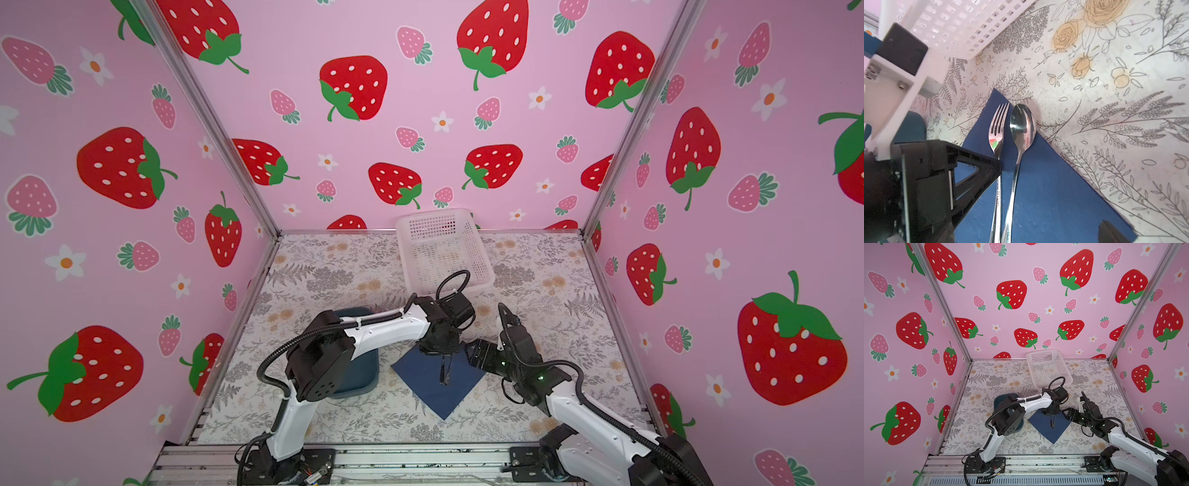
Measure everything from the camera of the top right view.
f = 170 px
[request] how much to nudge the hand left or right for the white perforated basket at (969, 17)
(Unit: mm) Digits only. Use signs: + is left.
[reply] +59
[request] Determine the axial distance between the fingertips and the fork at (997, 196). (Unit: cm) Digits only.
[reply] 8.7
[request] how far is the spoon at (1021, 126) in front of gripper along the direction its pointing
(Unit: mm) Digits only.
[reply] 103
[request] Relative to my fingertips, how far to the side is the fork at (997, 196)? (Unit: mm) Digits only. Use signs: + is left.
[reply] +32
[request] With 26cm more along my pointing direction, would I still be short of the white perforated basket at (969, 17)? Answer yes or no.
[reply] No.
